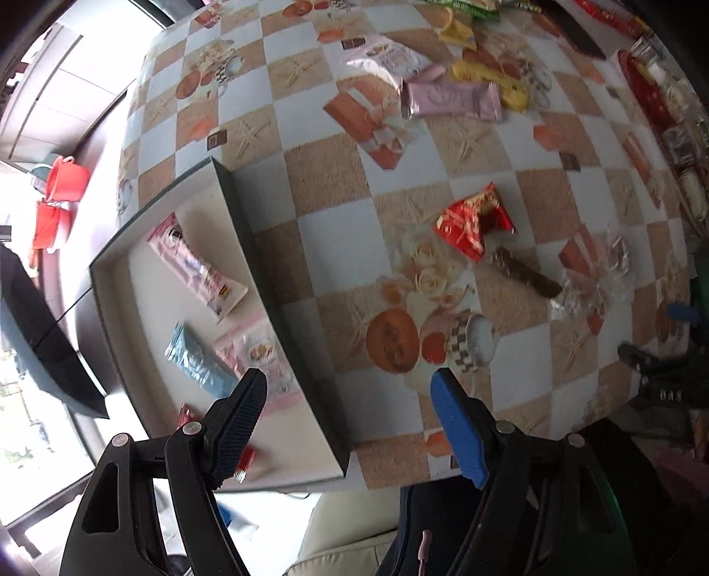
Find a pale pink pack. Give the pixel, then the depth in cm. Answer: (259, 355), 19.8 cm
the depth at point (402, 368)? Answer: 20.7 cm.
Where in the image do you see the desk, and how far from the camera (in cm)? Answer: (333, 177), 20.3 cm
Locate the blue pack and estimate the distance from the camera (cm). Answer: (200, 366), 21.1 cm
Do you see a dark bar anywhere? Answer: Yep.
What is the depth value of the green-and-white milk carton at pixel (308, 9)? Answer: Can't see any green-and-white milk carton.
